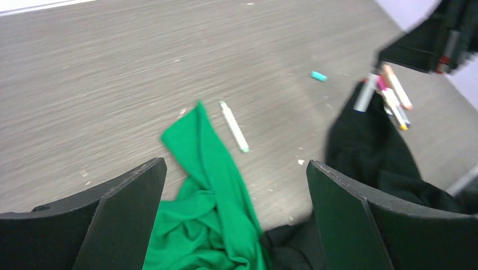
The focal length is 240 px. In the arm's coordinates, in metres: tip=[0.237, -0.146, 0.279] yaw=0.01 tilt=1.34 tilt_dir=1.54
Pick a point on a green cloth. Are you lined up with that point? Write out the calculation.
Green cloth: at (206, 233)
Going straight down, the gripper lands at: (206, 218)
Offset right in the picture: about 0.002 m
Offset up in the picture: about -0.021 m
Picture right, in the arm's axes = (cos(yaw), sin(yaw)) = (cos(0.01), sin(0.01)) = (1.000, 0.010)
Picture up, in the arm's axes = (-sin(yaw), cos(yaw)) = (-0.010, 1.000)
Move = offset right * picture right + offset up * picture up = 0.002 * (1.000, 0.010) + (-0.021) * (-0.010, 1.000) = (0.002, -0.021) m
New position = tip + move = (0.237, -0.146) + (0.002, -0.021) = (0.239, -0.167) m
Length of the move = sqrt(0.002^2 + (-0.021)^2) = 0.021 m
Lined up (within 0.02 m)? 0.021 >= 0.02, so no
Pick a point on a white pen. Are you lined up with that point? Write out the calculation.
White pen: at (239, 138)
Going straight down, the gripper lands at: (206, 218)
Offset right in the picture: about 0.053 m
Offset up in the picture: about 0.145 m
Picture right, in the arm's axes = (cos(yaw), sin(yaw)) = (cos(0.01), sin(0.01)) = (1.000, 0.010)
Picture up, in the arm's axes = (-sin(yaw), cos(yaw)) = (-0.010, 1.000)
Move = offset right * picture right + offset up * picture up = 0.053 * (1.000, 0.010) + 0.145 * (-0.010, 1.000) = (0.052, 0.146) m
New position = tip + move = (0.237, -0.146) + (0.052, 0.146) = (0.289, 0.000) m
Length of the move = sqrt(0.052^2 + 0.146^2) = 0.155 m
Lined up (within 0.02 m)? 0.155 >= 0.02, so no
